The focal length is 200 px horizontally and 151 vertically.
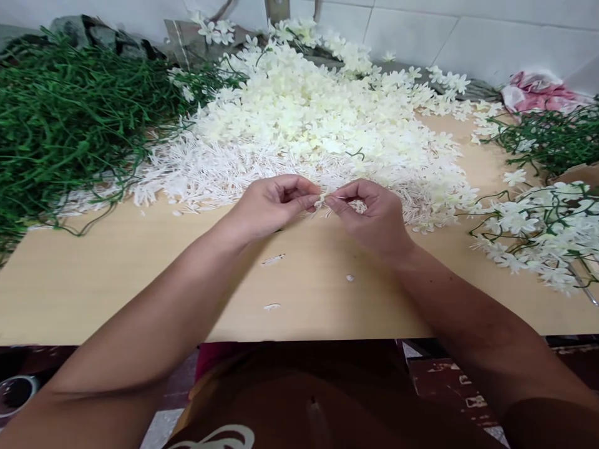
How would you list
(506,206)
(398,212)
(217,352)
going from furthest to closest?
(217,352) > (506,206) > (398,212)

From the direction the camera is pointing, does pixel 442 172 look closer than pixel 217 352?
Yes

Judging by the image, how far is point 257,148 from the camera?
304 mm

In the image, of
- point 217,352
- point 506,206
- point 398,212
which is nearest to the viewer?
point 398,212

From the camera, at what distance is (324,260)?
0.831 feet

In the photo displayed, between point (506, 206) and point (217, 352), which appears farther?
point (217, 352)

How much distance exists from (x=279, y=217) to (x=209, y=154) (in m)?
0.210

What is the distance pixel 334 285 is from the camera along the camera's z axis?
24.1 centimetres

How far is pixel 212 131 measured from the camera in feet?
1.004

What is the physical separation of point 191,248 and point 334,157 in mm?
250

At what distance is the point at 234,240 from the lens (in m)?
0.180

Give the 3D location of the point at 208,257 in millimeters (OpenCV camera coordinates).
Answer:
(-77, 38, 178)

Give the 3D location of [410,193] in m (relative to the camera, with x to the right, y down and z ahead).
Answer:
(0.169, -0.063, 0.283)

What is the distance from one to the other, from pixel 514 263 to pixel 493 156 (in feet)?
0.874

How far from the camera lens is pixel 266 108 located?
0.978 feet

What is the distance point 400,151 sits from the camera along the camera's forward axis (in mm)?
287

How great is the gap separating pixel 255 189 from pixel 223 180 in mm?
137

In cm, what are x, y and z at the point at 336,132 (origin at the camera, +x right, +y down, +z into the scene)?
(6.0, -19.7, 31.3)

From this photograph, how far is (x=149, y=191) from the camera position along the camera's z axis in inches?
11.64

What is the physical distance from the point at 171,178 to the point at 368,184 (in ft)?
0.891

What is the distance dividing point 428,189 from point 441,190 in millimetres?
17

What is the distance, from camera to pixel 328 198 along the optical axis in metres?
0.204
